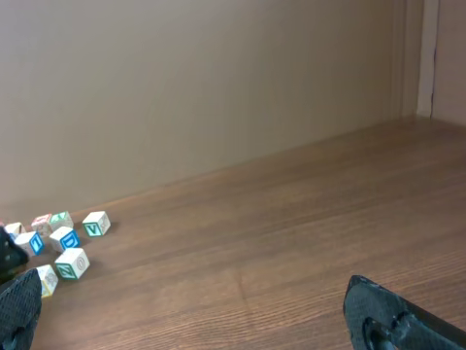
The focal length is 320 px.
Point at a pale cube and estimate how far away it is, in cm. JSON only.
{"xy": [48, 273], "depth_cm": 41.5}
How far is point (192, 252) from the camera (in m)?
0.42
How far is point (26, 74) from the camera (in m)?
0.54
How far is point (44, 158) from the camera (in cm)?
59.6
